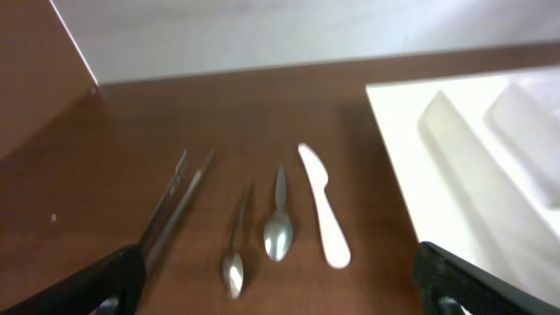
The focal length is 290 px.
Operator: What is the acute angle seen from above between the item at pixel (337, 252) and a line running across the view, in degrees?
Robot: 84 deg.
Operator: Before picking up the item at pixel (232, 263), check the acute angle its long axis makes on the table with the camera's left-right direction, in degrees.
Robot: 90 deg.
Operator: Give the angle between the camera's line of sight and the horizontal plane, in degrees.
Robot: 40 deg.
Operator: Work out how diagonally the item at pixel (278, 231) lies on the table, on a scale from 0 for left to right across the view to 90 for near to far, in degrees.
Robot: 82 deg.
